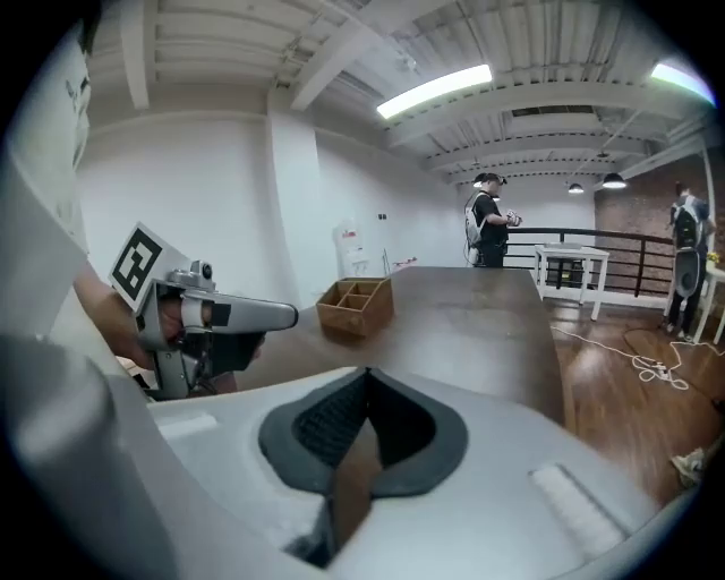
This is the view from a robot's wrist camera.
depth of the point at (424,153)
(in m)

Roughly 3.44 metres.

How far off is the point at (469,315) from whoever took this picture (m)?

Roughly 0.47 metres.

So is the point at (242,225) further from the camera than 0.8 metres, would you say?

Yes.

